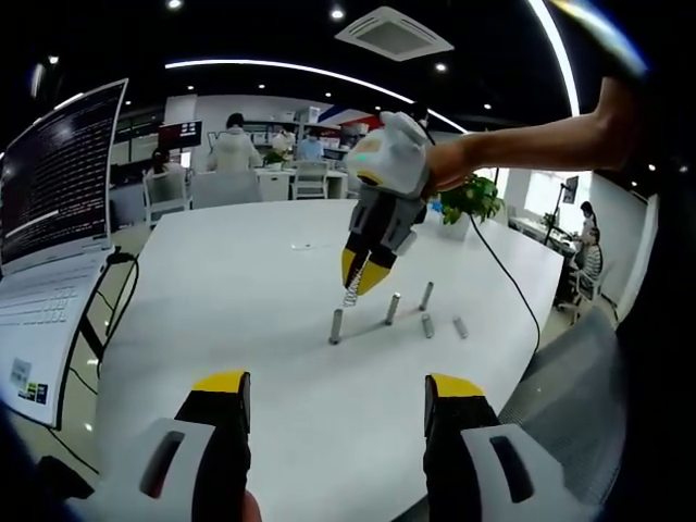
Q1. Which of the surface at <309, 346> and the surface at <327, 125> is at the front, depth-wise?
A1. surface at <309, 346>

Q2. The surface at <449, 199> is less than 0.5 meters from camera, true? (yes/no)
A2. no

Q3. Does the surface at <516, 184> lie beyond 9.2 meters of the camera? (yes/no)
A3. no

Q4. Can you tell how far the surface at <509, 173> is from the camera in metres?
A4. 4.17

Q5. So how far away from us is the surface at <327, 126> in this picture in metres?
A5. 4.93

